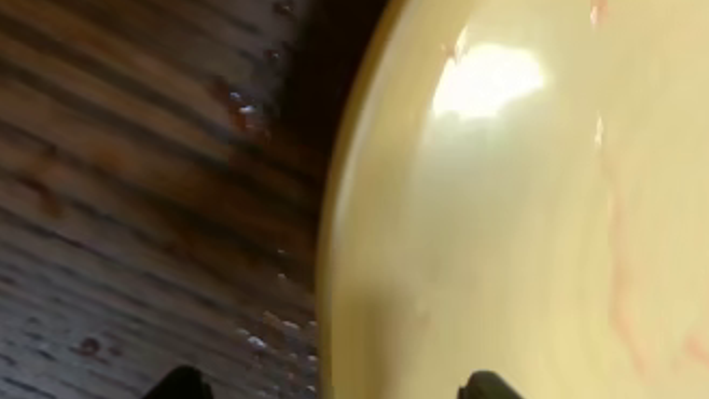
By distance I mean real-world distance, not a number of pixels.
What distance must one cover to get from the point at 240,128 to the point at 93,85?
0.079 ft

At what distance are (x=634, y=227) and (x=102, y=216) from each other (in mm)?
90

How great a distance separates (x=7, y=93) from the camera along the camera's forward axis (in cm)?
10.7

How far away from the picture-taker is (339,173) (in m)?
0.099

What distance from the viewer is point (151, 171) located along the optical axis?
0.115 meters

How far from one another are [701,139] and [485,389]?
6.3 centimetres

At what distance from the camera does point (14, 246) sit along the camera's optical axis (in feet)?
0.375

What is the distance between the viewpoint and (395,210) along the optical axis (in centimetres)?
10.7

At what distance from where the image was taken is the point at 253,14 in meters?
0.110

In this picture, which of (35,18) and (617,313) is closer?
(35,18)

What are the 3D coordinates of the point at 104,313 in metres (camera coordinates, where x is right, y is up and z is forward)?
(-0.043, -0.019, 0.120)

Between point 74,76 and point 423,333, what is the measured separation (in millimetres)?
69

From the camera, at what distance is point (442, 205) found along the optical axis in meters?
0.110

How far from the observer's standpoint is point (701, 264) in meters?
0.128

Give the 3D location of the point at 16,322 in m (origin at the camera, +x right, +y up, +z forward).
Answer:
(-0.057, -0.021, 0.118)

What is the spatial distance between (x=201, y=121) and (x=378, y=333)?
0.144 feet

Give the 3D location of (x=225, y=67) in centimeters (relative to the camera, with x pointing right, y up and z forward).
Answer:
(-2.1, 2.1, 11.2)

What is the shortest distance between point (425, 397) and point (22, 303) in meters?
0.069

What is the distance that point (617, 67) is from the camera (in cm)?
11.2

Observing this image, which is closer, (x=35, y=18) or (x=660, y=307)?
(x=35, y=18)

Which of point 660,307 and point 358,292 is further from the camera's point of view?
point 660,307
